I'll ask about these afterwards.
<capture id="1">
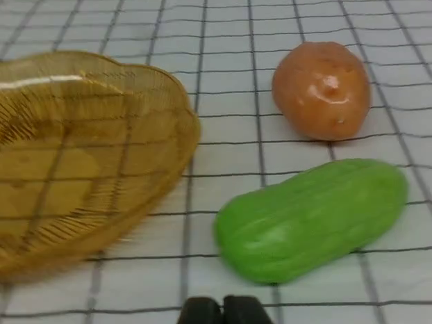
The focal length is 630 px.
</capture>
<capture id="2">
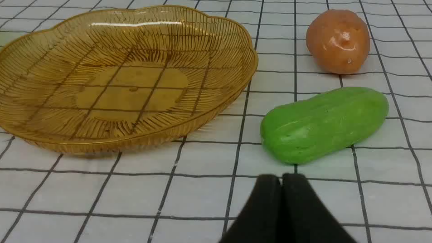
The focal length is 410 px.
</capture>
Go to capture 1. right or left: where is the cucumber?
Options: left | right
right

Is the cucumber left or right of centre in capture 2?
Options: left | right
right

